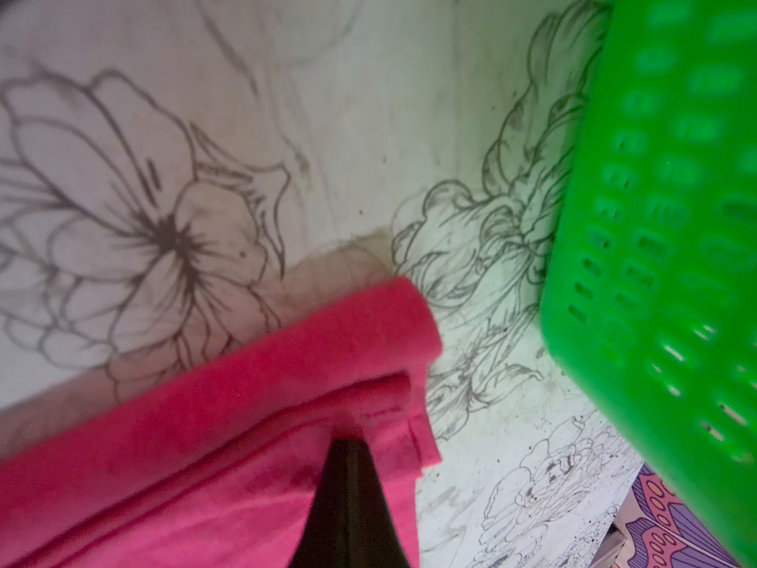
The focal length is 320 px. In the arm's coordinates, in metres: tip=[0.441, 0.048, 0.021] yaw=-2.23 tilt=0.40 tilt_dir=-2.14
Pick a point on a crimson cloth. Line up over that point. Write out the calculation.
Crimson cloth: at (180, 482)
Going straight down, the gripper lands at: (340, 431)
Gap right in the image ≈ -0.043 m
Gap up in the image ≈ 0.018 m (measured in the arm's xy plane; from this camera angle, the point appears below the landing spot)
Image right, in the arm's axes = (cos(yaw), sin(yaw)) = (cos(-2.23), sin(-2.23)) = (-0.612, -0.790)
Image up, in the arm's axes = (-sin(yaw), cos(yaw)) = (0.790, -0.612)
Move = gap right × image right + gap up × image up = -0.043 × (-0.612, -0.790) + 0.018 × (0.790, -0.612) = (0.041, 0.023) m
Target = tip + move = (0.441, 0.048) + (0.041, 0.023) = (0.482, 0.071) m
Distance to move = √(0.041² + 0.023²) = 0.047 m
Lined up before the move (within 0.02 m)? 0.047 ≥ 0.02, so no
